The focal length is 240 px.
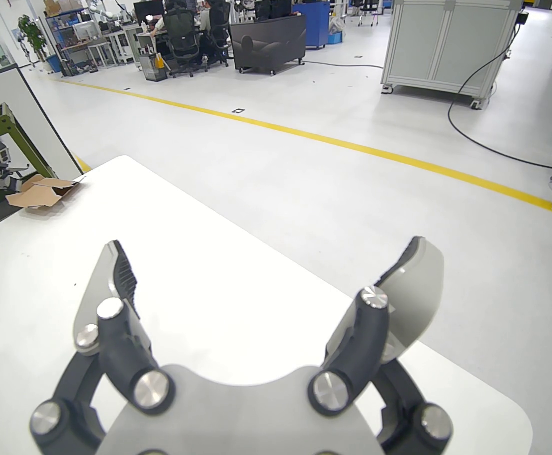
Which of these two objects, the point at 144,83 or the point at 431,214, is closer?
the point at 431,214

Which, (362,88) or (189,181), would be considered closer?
(189,181)

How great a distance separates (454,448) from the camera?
0.232 meters

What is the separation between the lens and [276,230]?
4.256 feet

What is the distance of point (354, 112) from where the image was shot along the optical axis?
2.293 meters

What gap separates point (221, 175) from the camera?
1.652 metres

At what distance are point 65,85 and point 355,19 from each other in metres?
5.936

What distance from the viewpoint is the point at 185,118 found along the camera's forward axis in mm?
2273

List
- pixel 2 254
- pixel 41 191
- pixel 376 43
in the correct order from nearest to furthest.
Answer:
pixel 2 254
pixel 41 191
pixel 376 43

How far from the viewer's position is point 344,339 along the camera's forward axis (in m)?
0.072

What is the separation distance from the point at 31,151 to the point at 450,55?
3090 millimetres

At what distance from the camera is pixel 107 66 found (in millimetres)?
3111

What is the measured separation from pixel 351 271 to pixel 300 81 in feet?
9.276

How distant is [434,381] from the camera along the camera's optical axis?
0.907 feet

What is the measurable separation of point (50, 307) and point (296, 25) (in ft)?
12.619

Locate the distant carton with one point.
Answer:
(40, 195)

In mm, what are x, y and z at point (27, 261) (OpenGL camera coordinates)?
(-517, -72, -433)

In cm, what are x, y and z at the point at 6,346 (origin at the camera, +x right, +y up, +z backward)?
(-43.7, -19.5, -32.1)
